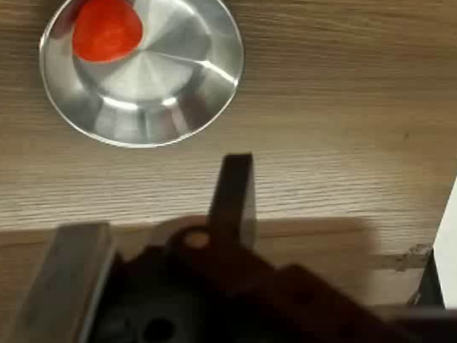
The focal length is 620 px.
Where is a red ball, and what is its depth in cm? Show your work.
Pixel: (108, 29)
Edge pixels: (73, 28), (142, 28)
Span in pixels = 142 - 73 = 69 px
Real span: about 4.3 cm
Distance = focal length * real span / span in pixels = 620 * 4.3 / 69 = 38.6 cm
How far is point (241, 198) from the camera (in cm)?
13.0
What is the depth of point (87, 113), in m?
0.44
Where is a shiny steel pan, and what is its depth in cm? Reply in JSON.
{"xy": [153, 90], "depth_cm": 45.2}
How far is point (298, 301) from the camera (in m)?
0.09
